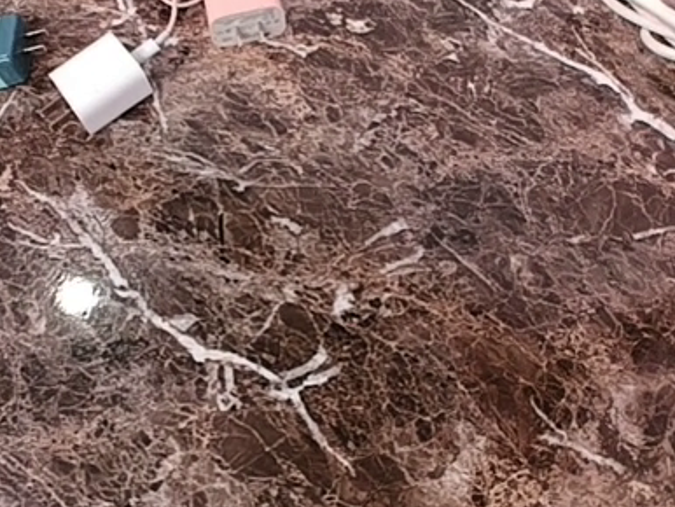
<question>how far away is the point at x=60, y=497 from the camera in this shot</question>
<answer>approximately 24.3 cm</answer>
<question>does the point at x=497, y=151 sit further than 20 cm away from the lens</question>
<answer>yes</answer>
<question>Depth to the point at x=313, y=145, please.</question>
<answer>approximately 30.6 cm</answer>
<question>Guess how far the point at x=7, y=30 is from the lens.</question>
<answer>approximately 30.1 cm</answer>
